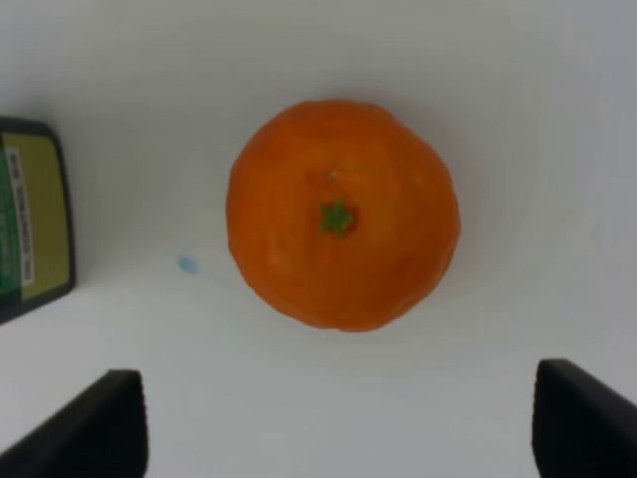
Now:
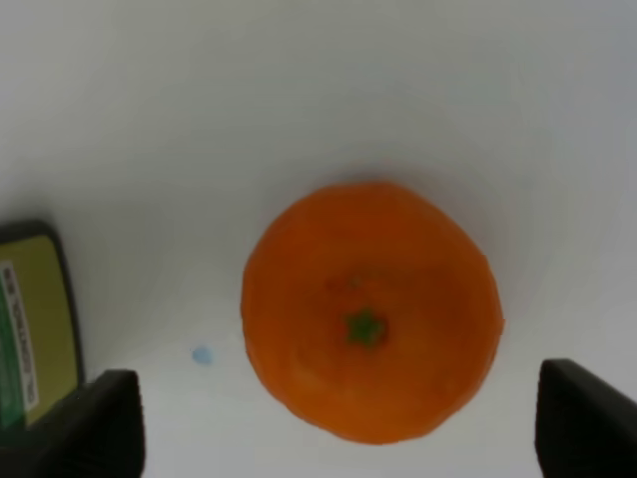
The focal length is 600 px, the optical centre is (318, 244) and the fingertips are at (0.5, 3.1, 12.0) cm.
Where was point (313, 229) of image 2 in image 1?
[295, 131]
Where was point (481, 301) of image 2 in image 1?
[442, 206]
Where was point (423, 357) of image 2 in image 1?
[388, 247]
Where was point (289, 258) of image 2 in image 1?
[272, 156]
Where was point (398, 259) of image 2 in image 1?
[371, 160]
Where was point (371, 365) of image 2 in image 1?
[342, 252]
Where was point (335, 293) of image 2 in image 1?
[313, 186]
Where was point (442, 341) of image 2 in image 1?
[406, 234]
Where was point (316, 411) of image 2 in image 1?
[290, 295]
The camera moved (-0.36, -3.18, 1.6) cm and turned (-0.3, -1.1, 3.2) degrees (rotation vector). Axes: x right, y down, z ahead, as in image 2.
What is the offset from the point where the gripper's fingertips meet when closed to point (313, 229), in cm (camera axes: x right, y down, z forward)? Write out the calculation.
In image 1: (295, 131)
Lens distortion: small
With the camera's turn undone = (295, 131) rotated by (0.3, 1.1, -3.2) degrees = (300, 129)
Shift in y = 129 - 229 = -100 px
Pixels from centre = 129 - 244 = -115 px
Depth = (focal length × move down - pixels from centre × move ahead) / shift = (600 × (-3.18) - (-115) × 1.6) / (-100) = (-1908 - (-184)) / (-100) = -1724 / (-100) = 17.2 cm
Right of the camera = (x - centre x) × depth / focal length = (313 - 318) × 17.2 / 600 = -0.1 cm
Down from the camera = (y - centre y) × depth / focal length = (229 - 244) × 17.2 / 600 = -0.4 cm
From the fingertips = (right, down, depth) - fingertips = (-0.1, -0.4, 17.2) - (0.5, 3.1, 12.0) = (-0.6, -3.5, 5.2) cm
Would the fingertips close on that exact spot? no
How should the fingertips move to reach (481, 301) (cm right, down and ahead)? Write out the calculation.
In image 1: (442, 206)
Lens distortion: small
With the camera's turn undone = (442, 206) rotated by (0.3, 1.1, -3.2) degrees = (452, 195)
Shift in y = 195 - 301 = -106 px
Pixels from centre = 195 - 244 = -49 px
Depth = (focal length × move down - pixels from centre × move ahead) / shift = (600 × (-3.18) - (-49) × 1.6) / (-106) = (-1908 - (-78.4)) / (-106) = -1829.6 / (-106) = 17.3 cm
Right of the camera = (x - centre x) × depth / focal length = (481 - 318) × 17.3 / 600 = 4.7 cm
Down from the camera = (y - centre y) × depth / focal length = (301 - 244) × 17.3 / 600 = 1.6 cm
From the fingertips = (right, down, depth) - fingertips = (4.7, 1.6, 17.3) - (0.5, 3.1, 12.0) = (4.2, -1.5, 5.3) cm
Would the fingertips close on that exact spot? no
